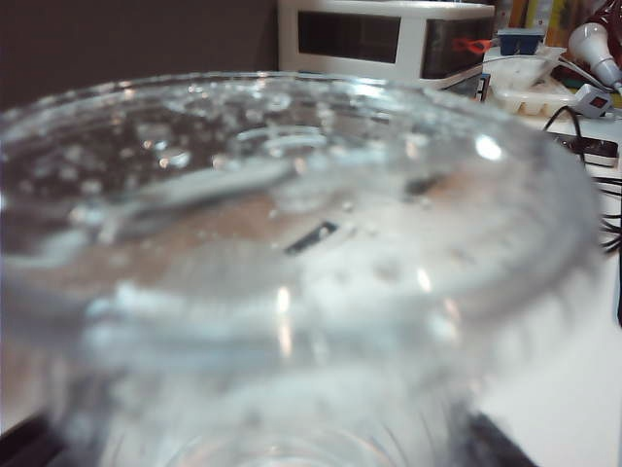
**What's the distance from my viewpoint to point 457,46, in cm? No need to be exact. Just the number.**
35

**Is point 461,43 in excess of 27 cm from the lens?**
yes

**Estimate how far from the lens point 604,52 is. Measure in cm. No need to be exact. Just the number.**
76

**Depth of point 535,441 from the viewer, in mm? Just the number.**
191

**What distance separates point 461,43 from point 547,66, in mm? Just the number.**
456

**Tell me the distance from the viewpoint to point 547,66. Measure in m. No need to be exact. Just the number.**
0.72

